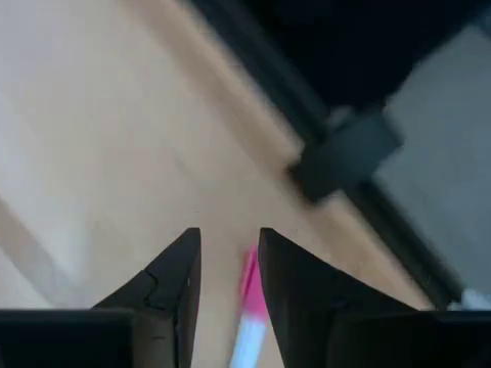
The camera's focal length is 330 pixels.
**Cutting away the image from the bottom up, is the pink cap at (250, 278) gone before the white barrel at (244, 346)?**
no

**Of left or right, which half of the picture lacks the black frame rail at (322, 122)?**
left

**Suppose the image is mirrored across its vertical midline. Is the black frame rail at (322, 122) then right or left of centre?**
left

